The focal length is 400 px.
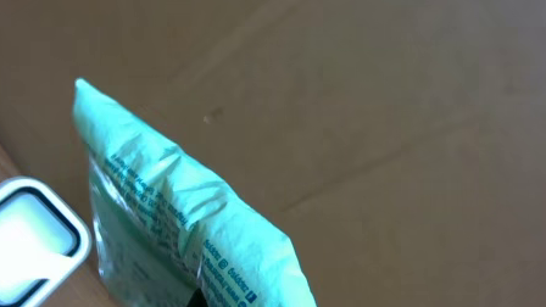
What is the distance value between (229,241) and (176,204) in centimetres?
1.7

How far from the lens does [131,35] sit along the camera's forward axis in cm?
34.1

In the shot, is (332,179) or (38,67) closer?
(332,179)

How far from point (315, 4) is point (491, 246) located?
0.689 feet

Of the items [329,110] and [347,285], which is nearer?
[329,110]

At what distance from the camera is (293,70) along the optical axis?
11.70 inches

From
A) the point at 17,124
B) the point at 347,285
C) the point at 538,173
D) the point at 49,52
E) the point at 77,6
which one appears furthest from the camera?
the point at 17,124

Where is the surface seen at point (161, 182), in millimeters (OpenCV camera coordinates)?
(-27, 7, 95)

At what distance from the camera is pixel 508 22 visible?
24.8 centimetres

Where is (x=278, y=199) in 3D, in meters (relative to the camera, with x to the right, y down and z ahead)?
(0.004, 0.038, 0.329)

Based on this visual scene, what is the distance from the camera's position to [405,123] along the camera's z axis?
0.925 ft

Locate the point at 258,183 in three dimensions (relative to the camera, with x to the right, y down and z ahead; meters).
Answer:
(-0.012, 0.025, 0.331)

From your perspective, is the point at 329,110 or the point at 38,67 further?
the point at 38,67

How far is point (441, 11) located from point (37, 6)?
0.357 metres

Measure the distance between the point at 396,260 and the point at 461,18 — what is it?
0.176 metres

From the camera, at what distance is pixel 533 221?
0.899 ft

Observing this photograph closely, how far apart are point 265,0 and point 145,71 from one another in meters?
0.124

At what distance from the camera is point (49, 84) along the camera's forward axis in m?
0.385

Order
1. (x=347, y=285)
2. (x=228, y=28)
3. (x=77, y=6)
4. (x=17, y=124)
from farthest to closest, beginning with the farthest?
(x=17, y=124) > (x=77, y=6) > (x=347, y=285) > (x=228, y=28)

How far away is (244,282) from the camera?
0.076m

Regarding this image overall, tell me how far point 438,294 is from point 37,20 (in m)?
0.435

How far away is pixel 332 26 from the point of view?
0.280 m

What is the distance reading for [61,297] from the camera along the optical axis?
14.26 inches
